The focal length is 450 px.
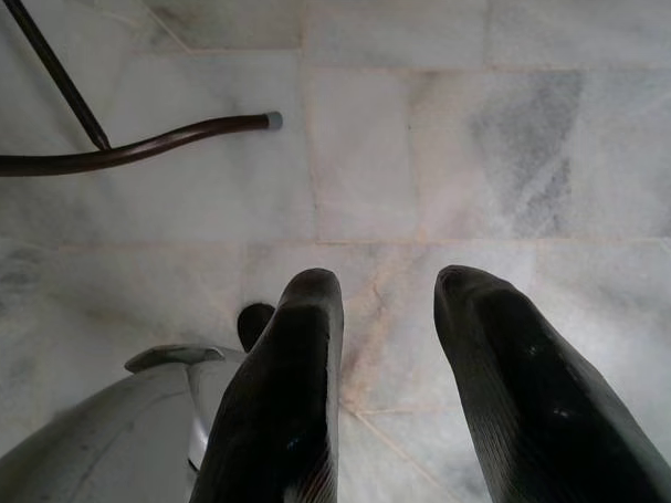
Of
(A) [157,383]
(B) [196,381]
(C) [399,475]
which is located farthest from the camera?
(C) [399,475]

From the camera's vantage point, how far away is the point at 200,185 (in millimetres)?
690

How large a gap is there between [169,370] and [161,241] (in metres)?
0.463

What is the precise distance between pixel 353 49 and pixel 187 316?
0.490 metres

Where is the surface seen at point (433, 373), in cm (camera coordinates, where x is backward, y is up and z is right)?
(-65.5, -17.9, 14.5)

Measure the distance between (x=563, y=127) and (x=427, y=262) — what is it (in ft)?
0.973

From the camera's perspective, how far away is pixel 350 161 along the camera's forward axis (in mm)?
684

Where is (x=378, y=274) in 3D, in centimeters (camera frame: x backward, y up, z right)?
(-66.9, -3.4, 6.4)

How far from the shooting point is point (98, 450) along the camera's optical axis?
0.552 feet

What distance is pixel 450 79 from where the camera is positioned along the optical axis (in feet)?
2.257

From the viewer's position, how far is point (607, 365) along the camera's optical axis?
65.1cm

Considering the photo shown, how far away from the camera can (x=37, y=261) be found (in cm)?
69.7

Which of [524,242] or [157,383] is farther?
[524,242]

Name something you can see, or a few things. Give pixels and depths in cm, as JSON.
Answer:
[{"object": "pale tiled floor", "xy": [485, 136], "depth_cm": 67.8}, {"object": "dark curved metal leg", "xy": [133, 152], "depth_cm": 55.8}]

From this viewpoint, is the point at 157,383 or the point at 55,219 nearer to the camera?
the point at 157,383

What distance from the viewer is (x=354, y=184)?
681mm

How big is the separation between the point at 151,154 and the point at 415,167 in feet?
1.225

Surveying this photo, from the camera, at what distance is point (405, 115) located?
0.686m
